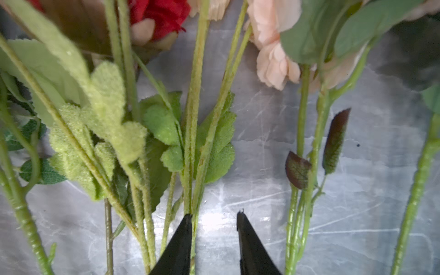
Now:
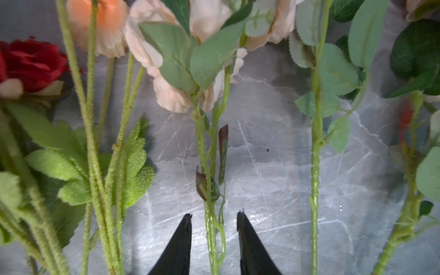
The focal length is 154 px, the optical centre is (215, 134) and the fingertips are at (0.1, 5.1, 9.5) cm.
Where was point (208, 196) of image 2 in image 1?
[311, 185]
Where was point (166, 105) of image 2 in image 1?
[271, 78]
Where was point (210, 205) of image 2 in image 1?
[306, 195]
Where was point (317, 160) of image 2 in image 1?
[428, 163]
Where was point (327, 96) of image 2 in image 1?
out of view
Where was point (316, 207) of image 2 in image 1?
[411, 216]
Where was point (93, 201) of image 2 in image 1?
[185, 170]
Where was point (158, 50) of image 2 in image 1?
[301, 7]
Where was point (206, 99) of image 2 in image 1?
[334, 73]
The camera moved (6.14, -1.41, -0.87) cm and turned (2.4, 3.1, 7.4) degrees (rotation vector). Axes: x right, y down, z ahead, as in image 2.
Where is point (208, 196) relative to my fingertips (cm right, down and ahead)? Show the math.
In image 1: (311, 185)
Lens distortion: small
Corrected for the turn = (311, 185) rotated by (-2.4, -3.1, -7.4) degrees = (307, 178)
Disparity in x = 307 - 208 = 99 px
Pixels from centre = 307 - 215 = 92 px
Depth = (focal length * move right - pixels from centre * move ahead) / disparity = (154 * 6.14 - 92 * (-0.87)) / 99 = (945.56 - (-80.04)) / 99 = 1025.6 / 99 = 10.4 cm
Right of the camera: about -0.4 cm
Down from the camera: about 3.9 cm
Offset = (right, down, depth) - fingertips = (-0.4, 3.9, 10.4) - (0.1, 5.1, 9.5) = (-0.5, -1.2, 0.9) cm
If I closed now, would that point be between the fingertips? maybe
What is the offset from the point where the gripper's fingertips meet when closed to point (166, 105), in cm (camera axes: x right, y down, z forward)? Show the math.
In image 1: (271, 78)
Lens distortion: small
Corrected for the turn = (271, 78) rotated by (-2.4, -3.1, -7.4) degrees = (254, 80)
Disparity in x = 254 - 166 = 88 px
Pixels from centre = 254 - 215 = 39 px
Depth = (focal length * move right - pixels from centre * move ahead) / disparity = (154 * 6.14 - 39 * (-0.87)) / 88 = (945.56 - (-33.93)) / 88 = 979.49 / 88 = 11.1 cm
Right of the camera: about -3.5 cm
Down from the camera: about -1.9 cm
Offset = (right, down, depth) - fingertips = (-3.5, -1.9, 11.1) - (0.1, 5.1, 9.5) = (-3.6, -7.0, 1.6) cm
If I closed now, would that point be between the fingertips? no
